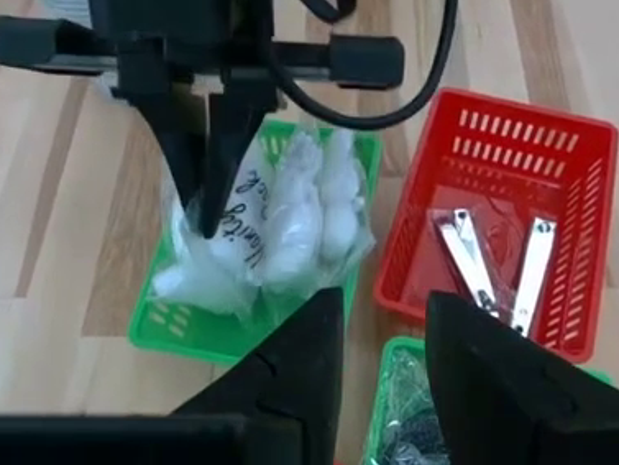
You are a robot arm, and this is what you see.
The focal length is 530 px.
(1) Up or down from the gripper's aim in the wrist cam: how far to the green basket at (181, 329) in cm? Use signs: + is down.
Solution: 11.9
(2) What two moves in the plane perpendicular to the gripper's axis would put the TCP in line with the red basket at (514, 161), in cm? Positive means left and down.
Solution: -11.4, 3.9
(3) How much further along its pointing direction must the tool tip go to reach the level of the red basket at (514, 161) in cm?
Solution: 26.3
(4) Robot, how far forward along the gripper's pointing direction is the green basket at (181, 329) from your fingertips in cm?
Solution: 17.8
